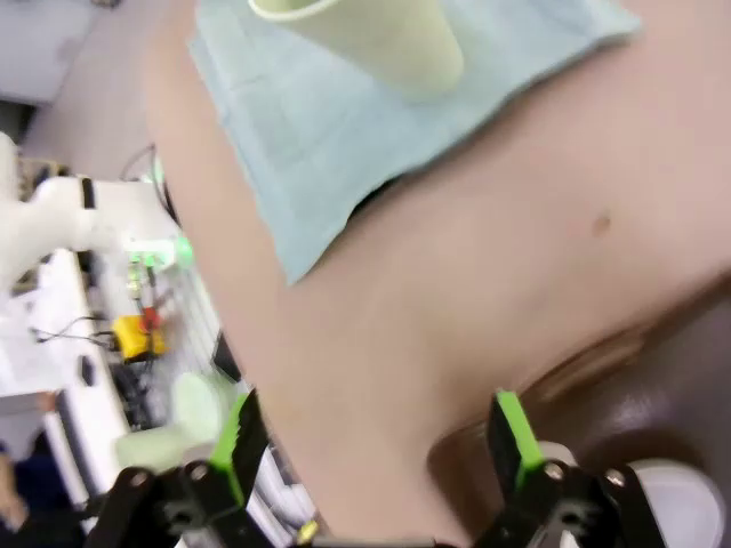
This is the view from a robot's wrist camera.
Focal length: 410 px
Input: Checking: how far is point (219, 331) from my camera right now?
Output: 0.609 m.
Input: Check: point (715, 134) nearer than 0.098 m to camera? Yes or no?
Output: No.
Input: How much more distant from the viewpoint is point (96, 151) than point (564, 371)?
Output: 1.996 m.
